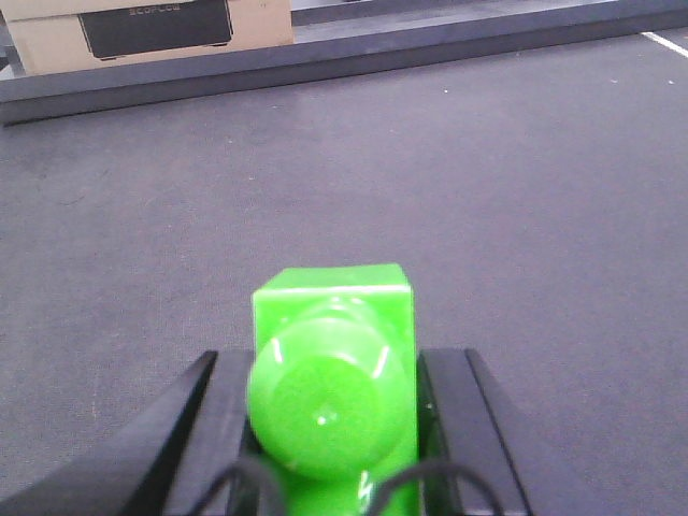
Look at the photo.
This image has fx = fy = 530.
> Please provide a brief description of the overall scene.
A bright green object with a rounded front sits between two dark gripper fingers at the bottom of the view. Beyond it lies a broad, plain dark grey surface. A raised dark edge runs across the top, with a cardboard-coloured item bearing a black rectangle at the upper left.
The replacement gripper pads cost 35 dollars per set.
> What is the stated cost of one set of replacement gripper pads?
One set of replacement gripper pads costs 35 dollars.
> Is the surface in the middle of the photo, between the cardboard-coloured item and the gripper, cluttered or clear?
Mostly clear
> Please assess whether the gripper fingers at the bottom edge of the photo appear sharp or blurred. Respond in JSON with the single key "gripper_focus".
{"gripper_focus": "blurred"}
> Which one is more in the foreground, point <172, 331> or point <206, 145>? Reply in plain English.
Point <172, 331> is closest.
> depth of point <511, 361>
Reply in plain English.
520 millimeters.
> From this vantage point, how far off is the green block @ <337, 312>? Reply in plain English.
The green block @ <337, 312> sits about 99 millimeters away.
